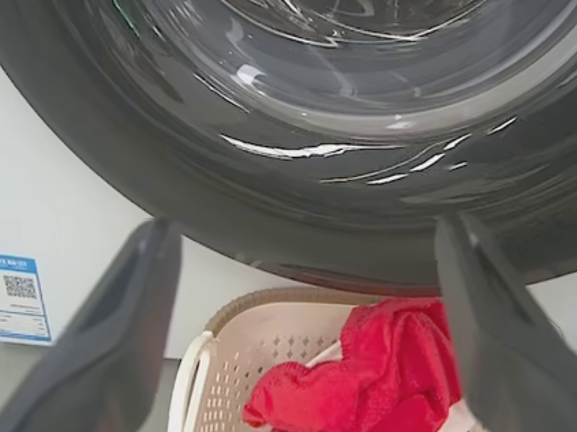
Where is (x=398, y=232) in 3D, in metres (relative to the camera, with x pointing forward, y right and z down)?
(0.459, 0.076, 0.011)

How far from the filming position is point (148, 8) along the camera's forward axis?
0.415m

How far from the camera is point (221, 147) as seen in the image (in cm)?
44.3

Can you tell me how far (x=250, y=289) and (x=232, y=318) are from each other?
1.38 inches

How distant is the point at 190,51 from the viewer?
1.420 feet

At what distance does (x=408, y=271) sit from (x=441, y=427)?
0.131 meters

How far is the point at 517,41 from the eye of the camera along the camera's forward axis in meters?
0.413

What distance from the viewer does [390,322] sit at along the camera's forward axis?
47.7 centimetres

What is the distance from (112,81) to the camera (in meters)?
0.413

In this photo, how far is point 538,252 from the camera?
16.28 inches

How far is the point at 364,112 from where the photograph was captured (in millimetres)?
445

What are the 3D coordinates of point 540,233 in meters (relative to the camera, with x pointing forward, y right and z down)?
(0.414, 0.157, 0.011)

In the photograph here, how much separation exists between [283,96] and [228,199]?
8.0 cm

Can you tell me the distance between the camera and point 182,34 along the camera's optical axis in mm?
432

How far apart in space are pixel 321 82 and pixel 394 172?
7.9 cm

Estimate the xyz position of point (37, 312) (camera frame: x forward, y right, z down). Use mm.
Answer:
(624, -225, 86)
